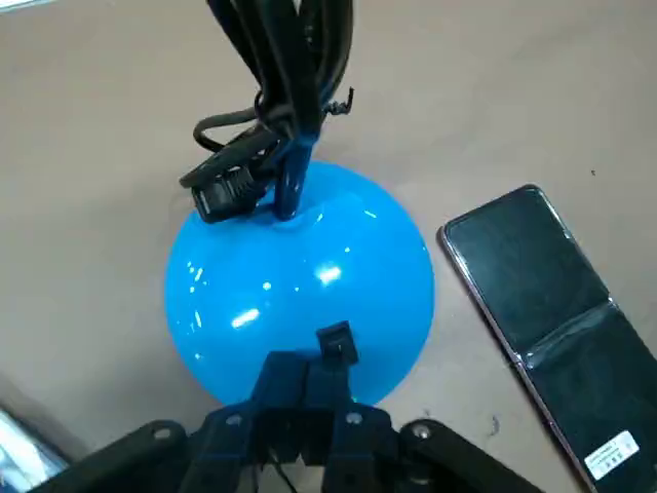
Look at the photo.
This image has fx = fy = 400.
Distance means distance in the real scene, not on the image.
Could you work out the distance between the point at <430, 287> and the point at <301, 77>? Answer in a sentence. The distance is about 6.5 in.
What depth does the camera see the point at <301, 77> at? Answer in a sentence. It's 2.6 in away.
Which of the point at <97, 50> and the point at <284, 420> is the camera farther from? Answer in a sentence. I think the point at <97, 50>.
The point at <522, 76> is how far from the camera? Tell me briefly. Somewhere near 10.8 in.
Depth difference? the point at <618, 33> vs. the point at <396, 248>. Tell me briefly. About 3.2 in.
Is the point at <430, 287> nearer than 18 in to the camera or not? Answer yes or no. yes
